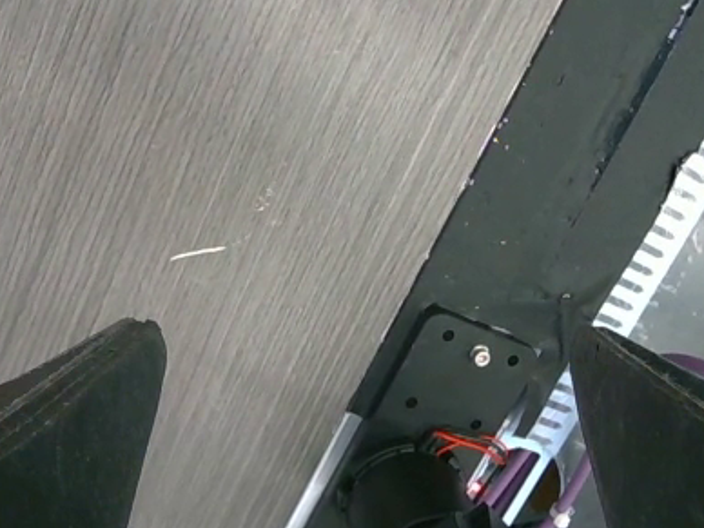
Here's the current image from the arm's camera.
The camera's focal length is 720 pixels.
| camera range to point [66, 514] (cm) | 11 |
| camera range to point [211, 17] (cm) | 29 |
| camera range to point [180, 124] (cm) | 30 |
